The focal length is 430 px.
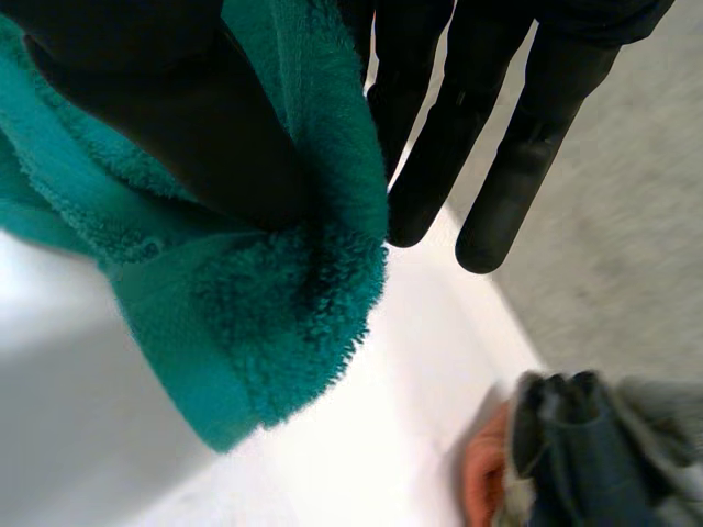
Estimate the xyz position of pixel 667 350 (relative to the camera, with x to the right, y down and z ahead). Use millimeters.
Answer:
(443, 126, 594)

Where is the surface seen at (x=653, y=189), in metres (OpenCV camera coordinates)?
(0.409, -0.095, 0.574)

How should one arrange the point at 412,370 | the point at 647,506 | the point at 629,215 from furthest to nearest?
the point at 629,215 → the point at 412,370 → the point at 647,506

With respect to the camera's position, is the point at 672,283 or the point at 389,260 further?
the point at 672,283

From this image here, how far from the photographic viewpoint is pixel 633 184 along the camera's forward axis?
584 millimetres

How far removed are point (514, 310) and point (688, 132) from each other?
329 millimetres

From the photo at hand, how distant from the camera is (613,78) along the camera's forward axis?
1.890 feet

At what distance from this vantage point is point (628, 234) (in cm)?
59.6

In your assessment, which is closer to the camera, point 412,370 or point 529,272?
point 412,370

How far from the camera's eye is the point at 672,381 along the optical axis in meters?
0.30

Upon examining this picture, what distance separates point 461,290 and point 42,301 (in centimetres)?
47.9

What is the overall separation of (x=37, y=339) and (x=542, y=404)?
0.36 m

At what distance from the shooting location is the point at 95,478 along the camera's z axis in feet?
0.59

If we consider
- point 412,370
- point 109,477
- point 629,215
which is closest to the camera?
point 109,477

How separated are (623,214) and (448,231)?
9.38 inches

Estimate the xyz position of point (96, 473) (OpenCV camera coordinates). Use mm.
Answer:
(-106, 90, 181)

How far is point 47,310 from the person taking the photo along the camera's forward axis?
0.20 meters

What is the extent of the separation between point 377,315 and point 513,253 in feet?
1.24

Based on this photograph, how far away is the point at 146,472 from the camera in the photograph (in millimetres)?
195

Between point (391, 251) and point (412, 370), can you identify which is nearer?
point (412, 370)

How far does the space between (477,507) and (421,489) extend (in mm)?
42

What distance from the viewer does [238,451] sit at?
0.759 ft

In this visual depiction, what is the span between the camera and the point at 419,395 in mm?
376
